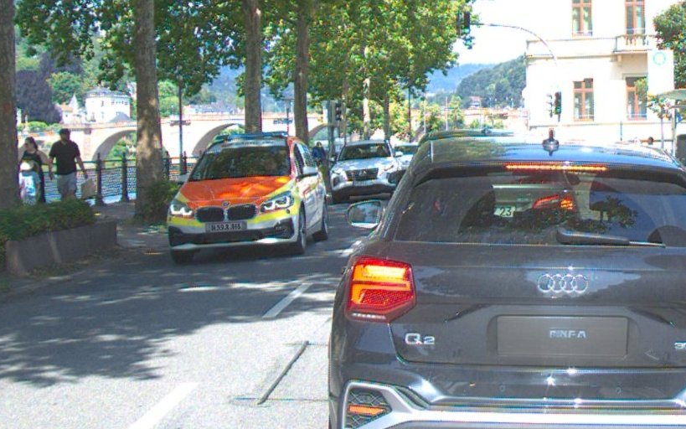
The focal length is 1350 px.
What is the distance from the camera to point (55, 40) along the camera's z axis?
4086 centimetres

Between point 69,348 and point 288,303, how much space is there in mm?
2442

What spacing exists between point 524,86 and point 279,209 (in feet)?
166

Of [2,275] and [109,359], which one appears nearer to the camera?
[109,359]

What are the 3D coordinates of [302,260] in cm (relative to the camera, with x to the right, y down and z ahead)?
(-51, 56, 1775)

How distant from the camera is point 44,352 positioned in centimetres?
1072

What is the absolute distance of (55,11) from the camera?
127ft

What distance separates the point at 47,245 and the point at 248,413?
1121 cm

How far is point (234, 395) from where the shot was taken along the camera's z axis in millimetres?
8311

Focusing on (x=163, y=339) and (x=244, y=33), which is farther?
(x=244, y=33)

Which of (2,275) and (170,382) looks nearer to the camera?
(170,382)

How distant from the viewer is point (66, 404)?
8373mm

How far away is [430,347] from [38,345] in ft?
22.5

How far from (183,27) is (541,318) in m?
45.8

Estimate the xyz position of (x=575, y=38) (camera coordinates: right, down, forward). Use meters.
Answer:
(11.79, -8.51, 67.75)

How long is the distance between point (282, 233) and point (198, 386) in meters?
10.2

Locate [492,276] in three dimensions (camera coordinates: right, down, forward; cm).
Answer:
(54, 21, 485)

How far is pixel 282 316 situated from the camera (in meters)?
11.8

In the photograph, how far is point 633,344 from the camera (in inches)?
192

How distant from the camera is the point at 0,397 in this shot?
882 cm

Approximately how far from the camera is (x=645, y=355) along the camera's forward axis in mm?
4822

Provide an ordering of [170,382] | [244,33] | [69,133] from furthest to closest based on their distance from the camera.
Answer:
[244,33] > [69,133] > [170,382]

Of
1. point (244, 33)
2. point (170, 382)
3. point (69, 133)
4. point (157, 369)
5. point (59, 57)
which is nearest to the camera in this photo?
point (170, 382)
